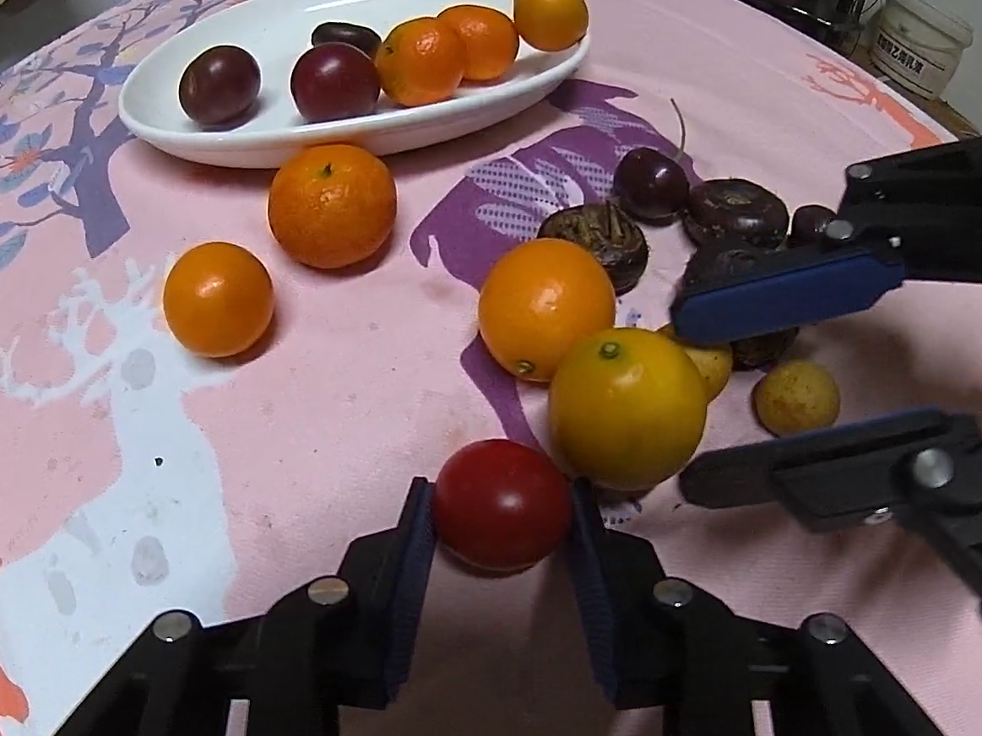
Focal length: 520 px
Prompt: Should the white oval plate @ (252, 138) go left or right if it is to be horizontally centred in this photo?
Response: Right

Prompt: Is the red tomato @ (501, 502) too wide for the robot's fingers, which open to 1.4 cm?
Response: Yes

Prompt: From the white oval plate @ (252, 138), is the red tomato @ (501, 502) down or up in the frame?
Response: Down

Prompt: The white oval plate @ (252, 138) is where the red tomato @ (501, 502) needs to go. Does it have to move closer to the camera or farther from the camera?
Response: Farther

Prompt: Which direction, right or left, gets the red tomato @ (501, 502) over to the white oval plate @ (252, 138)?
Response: Left

